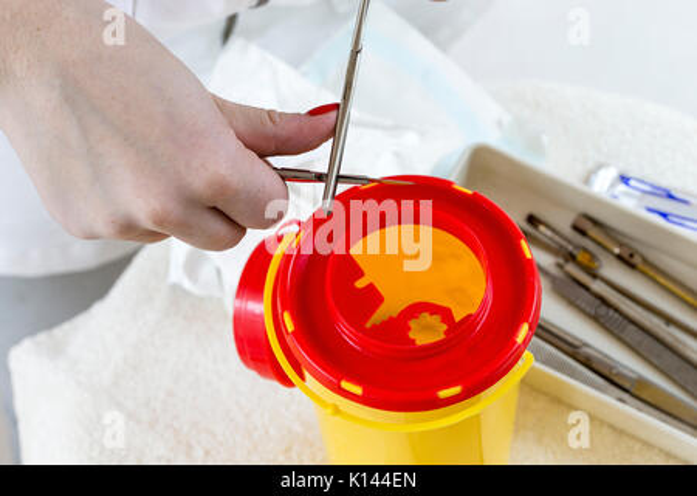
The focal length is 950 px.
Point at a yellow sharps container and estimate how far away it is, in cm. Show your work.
Position in the image: (398, 323)
Edge pixels: (253, 254), (519, 378)
Apparent span = √((519 − 253)² + (378 − 254)²) = 293 px
Actual span ≈ 14.5 cm
Depth = focal length × actual span ÷ apparent span = 950 × 14.5 ÷ 293 = 47.0 cm
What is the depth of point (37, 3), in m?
0.463
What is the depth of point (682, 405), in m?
0.564
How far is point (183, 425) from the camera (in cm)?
64.6
